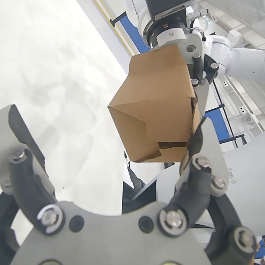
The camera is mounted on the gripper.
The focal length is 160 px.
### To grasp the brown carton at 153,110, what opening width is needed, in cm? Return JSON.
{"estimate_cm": 7.7}

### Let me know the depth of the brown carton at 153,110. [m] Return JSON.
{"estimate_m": 0.145}

